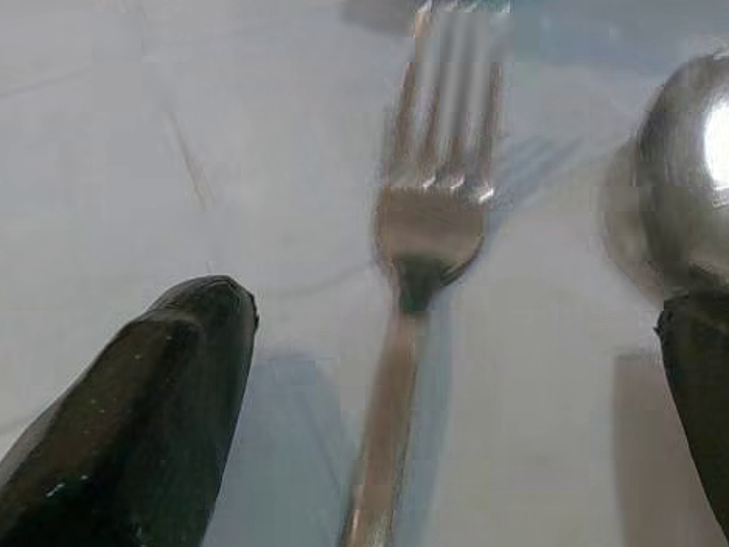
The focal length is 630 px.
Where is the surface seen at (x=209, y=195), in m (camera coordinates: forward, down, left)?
(0.143, -0.018, 0.035)

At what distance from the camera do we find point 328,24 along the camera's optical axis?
200 mm

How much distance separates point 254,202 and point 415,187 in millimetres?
36

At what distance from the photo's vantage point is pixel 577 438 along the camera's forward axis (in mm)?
100

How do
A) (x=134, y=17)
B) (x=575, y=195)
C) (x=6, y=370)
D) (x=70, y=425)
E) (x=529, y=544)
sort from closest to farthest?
1. (x=70, y=425)
2. (x=529, y=544)
3. (x=6, y=370)
4. (x=575, y=195)
5. (x=134, y=17)

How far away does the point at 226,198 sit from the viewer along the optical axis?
143 mm

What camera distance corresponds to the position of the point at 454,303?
120 millimetres

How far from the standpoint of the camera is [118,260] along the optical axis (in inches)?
5.11

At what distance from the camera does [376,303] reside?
12.1 cm

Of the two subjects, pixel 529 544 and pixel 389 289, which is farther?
pixel 389 289

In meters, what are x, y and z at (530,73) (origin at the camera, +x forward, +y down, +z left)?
(0.178, -0.057, -0.047)

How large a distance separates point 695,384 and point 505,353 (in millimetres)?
32

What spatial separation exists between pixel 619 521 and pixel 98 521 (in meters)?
0.071

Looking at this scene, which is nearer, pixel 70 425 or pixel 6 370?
pixel 70 425

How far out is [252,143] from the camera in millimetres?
156

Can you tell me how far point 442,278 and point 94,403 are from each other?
0.073m

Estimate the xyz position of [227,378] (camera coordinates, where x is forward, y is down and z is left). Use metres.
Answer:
(0.089, 0.015, 0.019)

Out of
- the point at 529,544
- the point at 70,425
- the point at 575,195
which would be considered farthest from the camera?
the point at 575,195

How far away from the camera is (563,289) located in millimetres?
122

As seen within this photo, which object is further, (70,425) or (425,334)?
(425,334)

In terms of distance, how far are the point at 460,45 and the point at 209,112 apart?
67mm

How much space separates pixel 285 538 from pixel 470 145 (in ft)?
0.292

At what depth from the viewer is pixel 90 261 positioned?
13.0 cm
